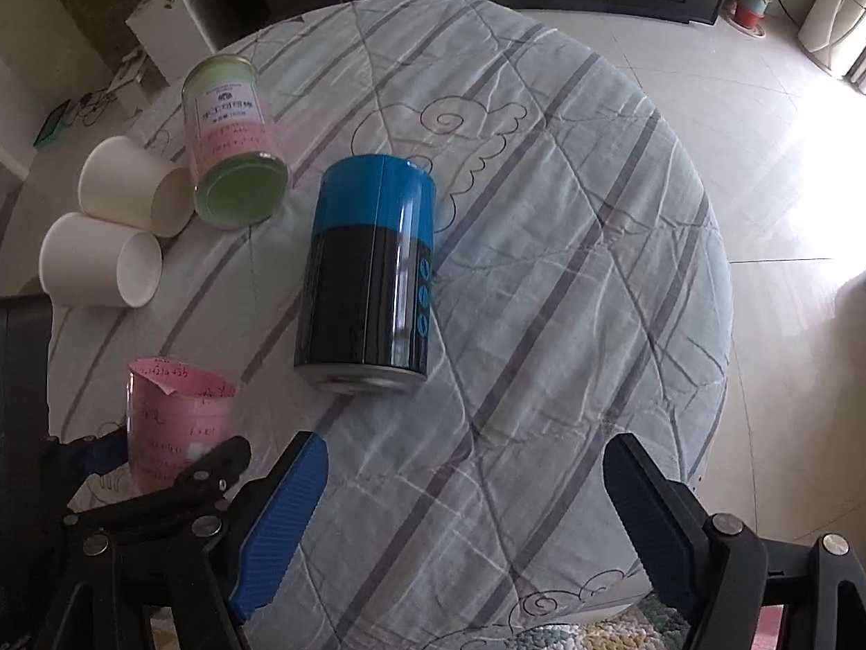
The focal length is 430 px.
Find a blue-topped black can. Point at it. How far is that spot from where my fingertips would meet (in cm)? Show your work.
Where the fingertips would meet: at (467, 446), depth ~ 12.9 cm
Blue-topped black can: at (368, 265), depth ~ 18.4 cm
Ahead = object depth - fingertip depth = 18.4 - 12.9 = 5.5 cm
Right of the fingertips ~ -4.3 cm
Down from the fingertips ~ -6.4 cm
Straight-line distance = sqrt(ahead**2 + right**2 + down**2) = sqrt(5.5**2 + (-4.3)**2 + (-6.4)**2) = 9.5 cm
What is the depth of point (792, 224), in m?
1.040
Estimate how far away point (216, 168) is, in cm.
20.5
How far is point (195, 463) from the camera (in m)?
0.154
